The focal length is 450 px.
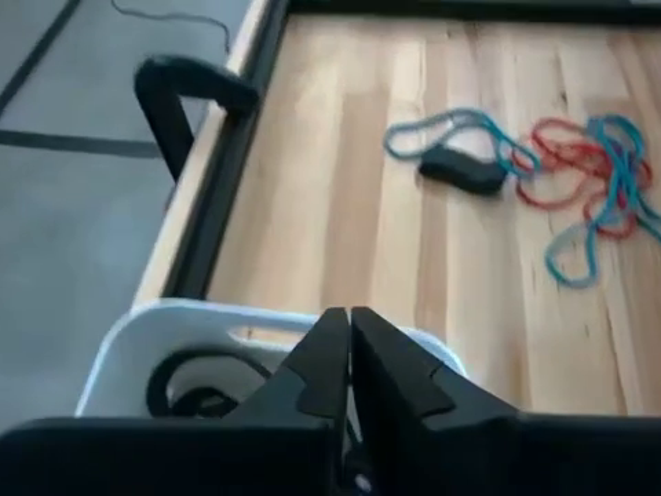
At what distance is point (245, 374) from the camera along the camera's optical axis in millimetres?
209

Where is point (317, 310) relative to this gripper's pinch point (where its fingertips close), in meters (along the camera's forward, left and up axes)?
(0.151, 0.013, -0.016)

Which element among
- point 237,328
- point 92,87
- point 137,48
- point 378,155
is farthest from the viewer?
point 137,48

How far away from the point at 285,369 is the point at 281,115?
0.301 metres

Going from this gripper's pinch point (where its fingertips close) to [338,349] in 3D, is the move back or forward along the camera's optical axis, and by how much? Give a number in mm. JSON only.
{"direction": "back", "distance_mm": 30}

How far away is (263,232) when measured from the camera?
29.0cm

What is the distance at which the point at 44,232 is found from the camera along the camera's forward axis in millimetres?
1334

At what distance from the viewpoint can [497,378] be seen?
23.9 centimetres

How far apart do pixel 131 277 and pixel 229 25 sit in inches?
47.15

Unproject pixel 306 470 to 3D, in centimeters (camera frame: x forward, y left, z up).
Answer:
(3.6, 0.2, -1.8)

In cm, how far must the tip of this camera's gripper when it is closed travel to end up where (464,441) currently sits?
6.4

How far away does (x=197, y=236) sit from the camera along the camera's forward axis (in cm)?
27.1

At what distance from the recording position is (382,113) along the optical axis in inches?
13.47

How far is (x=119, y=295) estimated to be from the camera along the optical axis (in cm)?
121.9

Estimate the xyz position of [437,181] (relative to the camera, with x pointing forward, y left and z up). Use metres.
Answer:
(0.307, -0.072, 0.045)

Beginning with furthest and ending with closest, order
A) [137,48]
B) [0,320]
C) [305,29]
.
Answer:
[137,48], [0,320], [305,29]

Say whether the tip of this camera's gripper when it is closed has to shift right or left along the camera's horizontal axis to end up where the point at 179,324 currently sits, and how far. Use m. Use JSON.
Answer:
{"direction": "left", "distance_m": 0.069}

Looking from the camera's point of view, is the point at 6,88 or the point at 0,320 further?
the point at 6,88

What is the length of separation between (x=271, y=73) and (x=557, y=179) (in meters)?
0.233

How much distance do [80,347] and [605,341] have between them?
122.5cm

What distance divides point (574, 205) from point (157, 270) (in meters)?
0.266

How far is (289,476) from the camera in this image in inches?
1.41

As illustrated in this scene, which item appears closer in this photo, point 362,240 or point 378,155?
point 362,240

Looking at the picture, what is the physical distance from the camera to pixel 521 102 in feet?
1.130

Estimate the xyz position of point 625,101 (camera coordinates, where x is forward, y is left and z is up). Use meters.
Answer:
(0.342, -0.221, 0.110)

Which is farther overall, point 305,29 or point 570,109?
point 305,29

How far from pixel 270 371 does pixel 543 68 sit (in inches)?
12.75
